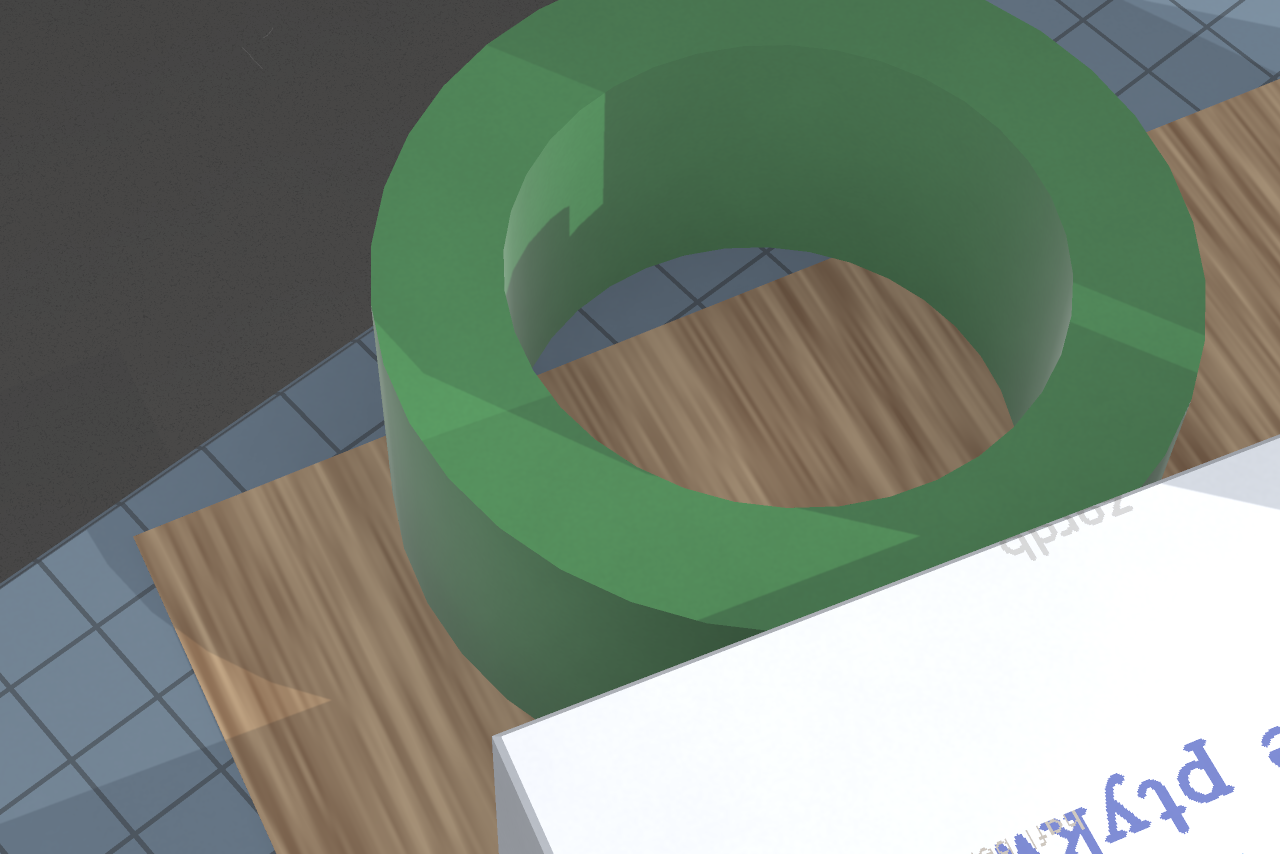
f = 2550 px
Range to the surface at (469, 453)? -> It's 322mm away.
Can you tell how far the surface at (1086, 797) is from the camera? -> 272mm, roughly.
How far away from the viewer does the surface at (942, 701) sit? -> I'd say 278mm.
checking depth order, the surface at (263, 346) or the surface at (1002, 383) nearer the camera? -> Looks like the surface at (1002, 383).
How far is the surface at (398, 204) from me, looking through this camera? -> The surface at (398, 204) sits about 343mm away.
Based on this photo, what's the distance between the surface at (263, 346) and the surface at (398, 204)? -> Best guess: 1139mm.
